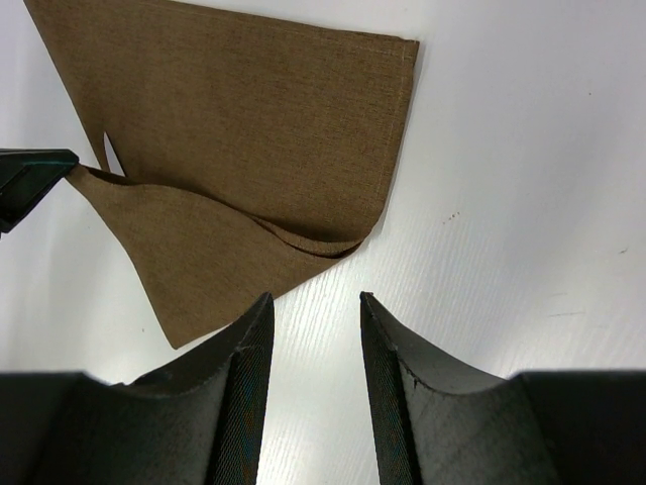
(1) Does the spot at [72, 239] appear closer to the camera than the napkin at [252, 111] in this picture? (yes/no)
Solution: No
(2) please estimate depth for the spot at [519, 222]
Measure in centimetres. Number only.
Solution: 27
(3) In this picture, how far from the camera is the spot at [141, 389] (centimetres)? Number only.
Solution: 7
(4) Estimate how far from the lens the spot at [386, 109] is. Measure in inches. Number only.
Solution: 12
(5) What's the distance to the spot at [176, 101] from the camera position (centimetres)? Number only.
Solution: 37
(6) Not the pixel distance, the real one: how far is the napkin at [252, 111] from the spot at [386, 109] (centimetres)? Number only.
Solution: 12
